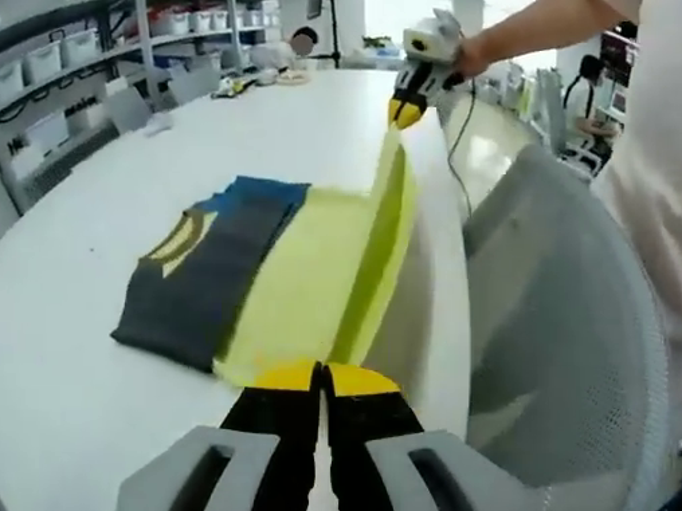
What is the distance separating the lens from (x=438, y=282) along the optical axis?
0.33m

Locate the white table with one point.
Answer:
[65, 358]

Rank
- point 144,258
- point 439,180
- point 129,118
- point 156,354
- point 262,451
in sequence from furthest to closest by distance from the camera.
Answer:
point 129,118
point 439,180
point 144,258
point 156,354
point 262,451

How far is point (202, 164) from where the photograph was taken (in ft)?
1.89

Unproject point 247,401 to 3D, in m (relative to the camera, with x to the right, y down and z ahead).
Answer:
(-0.027, 0.044, 0.074)

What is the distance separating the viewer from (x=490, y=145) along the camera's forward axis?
296.4 centimetres

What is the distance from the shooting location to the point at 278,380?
0.09 metres

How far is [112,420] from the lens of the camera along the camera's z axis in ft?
0.60

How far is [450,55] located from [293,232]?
34.2 centimetres

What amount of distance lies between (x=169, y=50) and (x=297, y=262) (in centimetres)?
359.5

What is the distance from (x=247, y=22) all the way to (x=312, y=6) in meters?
2.05

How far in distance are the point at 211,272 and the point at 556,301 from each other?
1.265 feet

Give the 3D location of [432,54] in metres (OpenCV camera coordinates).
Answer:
(0.133, -0.275, 0.309)

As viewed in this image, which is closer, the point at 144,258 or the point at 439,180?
the point at 144,258

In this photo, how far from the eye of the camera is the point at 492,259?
331 mm

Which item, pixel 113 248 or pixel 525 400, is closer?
pixel 525 400

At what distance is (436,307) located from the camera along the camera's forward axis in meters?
0.30

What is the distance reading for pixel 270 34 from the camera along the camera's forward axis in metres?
3.61
